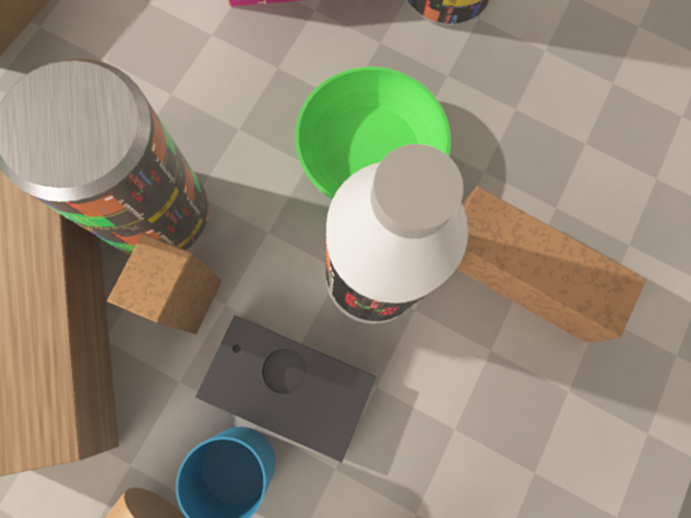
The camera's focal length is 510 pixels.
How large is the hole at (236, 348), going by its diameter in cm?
Approx. 0.5cm

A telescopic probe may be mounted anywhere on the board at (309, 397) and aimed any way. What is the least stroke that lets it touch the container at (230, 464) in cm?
Approx. 0.5cm

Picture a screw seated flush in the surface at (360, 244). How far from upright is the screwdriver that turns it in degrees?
Approx. 62 deg

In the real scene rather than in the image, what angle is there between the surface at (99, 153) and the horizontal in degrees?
Approx. 0 deg

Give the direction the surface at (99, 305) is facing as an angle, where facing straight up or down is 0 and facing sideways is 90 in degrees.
Approx. 90 deg

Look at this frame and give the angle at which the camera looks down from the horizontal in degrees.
Approx. 77 deg

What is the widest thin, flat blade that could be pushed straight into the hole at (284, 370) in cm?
Approx. 2.6cm

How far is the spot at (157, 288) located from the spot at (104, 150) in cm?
Approx. 6.9cm

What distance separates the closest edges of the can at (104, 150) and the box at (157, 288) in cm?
Approx. 0.6cm

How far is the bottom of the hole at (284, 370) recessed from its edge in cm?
Approx. 0.8cm

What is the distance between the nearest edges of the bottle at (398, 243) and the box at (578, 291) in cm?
Approx. 1.1cm

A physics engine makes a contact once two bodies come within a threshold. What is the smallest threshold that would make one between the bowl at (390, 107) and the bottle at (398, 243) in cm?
Approx. 0.5cm

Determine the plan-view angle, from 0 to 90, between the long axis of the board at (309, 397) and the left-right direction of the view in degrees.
Approx. 23 deg

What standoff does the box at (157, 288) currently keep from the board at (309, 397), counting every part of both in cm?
Approx. 1.9cm

